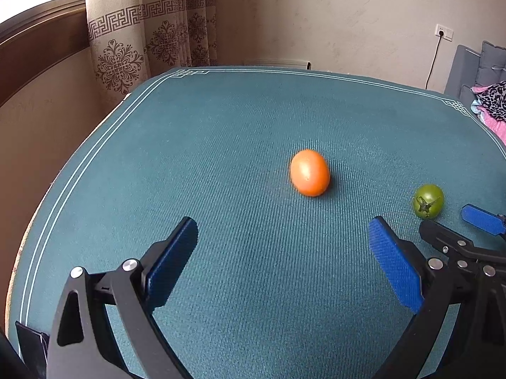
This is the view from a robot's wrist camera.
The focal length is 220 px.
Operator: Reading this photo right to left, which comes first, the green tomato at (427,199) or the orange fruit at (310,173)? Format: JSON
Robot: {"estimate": "the green tomato"}
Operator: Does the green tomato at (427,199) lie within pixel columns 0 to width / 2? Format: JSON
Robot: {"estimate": "no"}
